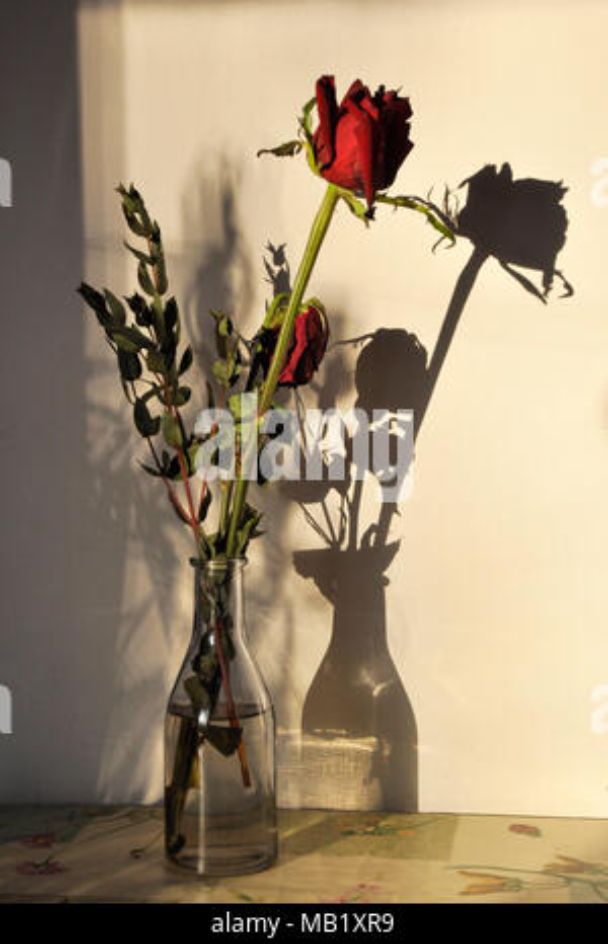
Query: Distance from the red rose seen at (x=361, y=136) to the bottle mouth seen at (x=219, y=564)? Answer in cm.
Result: About 26.8cm.
Query: Tell me the distance between the clear glass vase seen at (x=221, y=742) and the green stem seen at (x=284, y=339). Answer in cm.
Result: About 24.6cm.
Query: what is distance of the green stem seen at (x=284, y=339) to the camera
Answer in cm.
Result: About 108.0cm.
Query: how far between the spot at (x=157, y=631) and the spot at (x=161, y=665)
Answer in cm.
Result: About 2.4cm.
